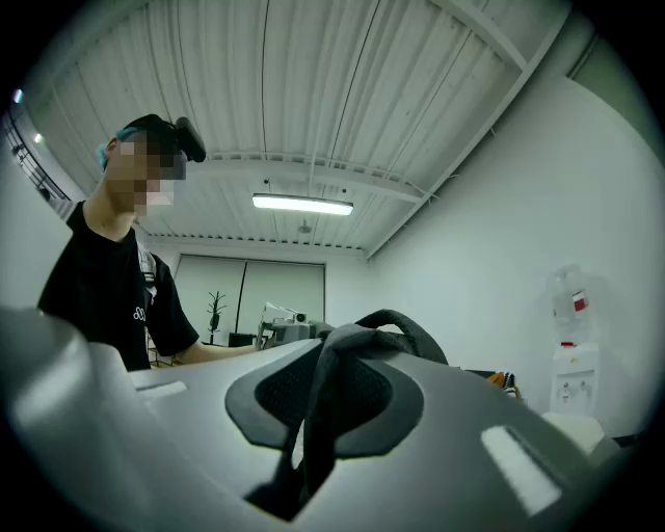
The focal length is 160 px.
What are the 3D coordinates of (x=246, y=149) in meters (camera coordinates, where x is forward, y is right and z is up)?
(1.390, -0.941, 1.262)

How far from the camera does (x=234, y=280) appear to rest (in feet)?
9.802

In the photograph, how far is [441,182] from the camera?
154.8 centimetres

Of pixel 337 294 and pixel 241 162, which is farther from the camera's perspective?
pixel 337 294

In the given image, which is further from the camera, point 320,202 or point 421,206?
point 421,206

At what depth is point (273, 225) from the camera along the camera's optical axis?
2722 millimetres

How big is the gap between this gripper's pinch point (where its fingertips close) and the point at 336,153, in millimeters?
1884

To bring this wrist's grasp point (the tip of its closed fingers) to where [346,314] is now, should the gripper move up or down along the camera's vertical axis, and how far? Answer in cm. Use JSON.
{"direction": "down", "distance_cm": 96.9}

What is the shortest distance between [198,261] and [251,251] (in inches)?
52.56

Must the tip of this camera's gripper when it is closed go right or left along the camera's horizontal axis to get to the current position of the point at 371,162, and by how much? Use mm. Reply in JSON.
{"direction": "right", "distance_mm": 469}

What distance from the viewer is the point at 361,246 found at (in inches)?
137.23

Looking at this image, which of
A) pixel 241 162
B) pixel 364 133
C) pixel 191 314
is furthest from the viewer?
pixel 191 314

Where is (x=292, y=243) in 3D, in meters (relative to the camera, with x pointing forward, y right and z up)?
(3.303, -0.843, 0.412)

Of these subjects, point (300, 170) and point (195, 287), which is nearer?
point (300, 170)

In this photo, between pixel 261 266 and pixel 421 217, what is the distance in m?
3.158

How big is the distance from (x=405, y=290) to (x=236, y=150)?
296.7 cm

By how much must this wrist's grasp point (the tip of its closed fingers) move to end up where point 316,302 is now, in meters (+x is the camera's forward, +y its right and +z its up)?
(3.022, -0.305, -0.766)

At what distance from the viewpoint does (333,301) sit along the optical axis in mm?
3086

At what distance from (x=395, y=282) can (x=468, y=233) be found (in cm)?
146.6

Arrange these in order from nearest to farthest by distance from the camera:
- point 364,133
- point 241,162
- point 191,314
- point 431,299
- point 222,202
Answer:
1. point 364,133
2. point 241,162
3. point 431,299
4. point 222,202
5. point 191,314

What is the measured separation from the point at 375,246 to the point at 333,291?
1.264 metres

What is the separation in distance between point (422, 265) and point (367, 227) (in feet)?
3.956

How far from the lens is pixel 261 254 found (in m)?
3.138

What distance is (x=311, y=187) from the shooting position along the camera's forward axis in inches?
75.07

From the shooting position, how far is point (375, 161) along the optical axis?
62.98 inches

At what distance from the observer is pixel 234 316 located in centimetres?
275.6

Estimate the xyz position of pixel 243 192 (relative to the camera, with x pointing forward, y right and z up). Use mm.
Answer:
(1962, -1256, 1001)
